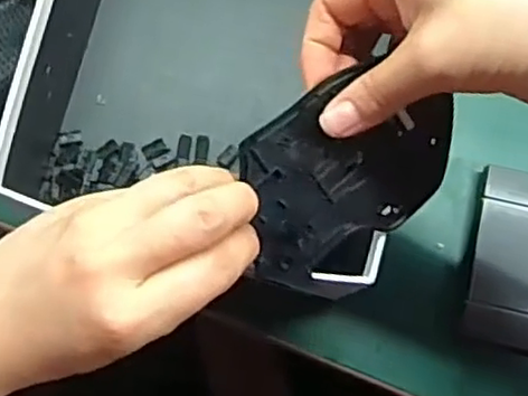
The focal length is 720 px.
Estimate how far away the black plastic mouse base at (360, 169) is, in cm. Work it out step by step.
Edges: (254, 262), (453, 103)
Real span ≈ 11.3 cm
Span in the image = sqrt((453 - 254)^2 + (262 - 103)^2) = 255 px
Distance = focal length * real span / span in the image = 720 * 11.3 / 255 = 31.9 cm
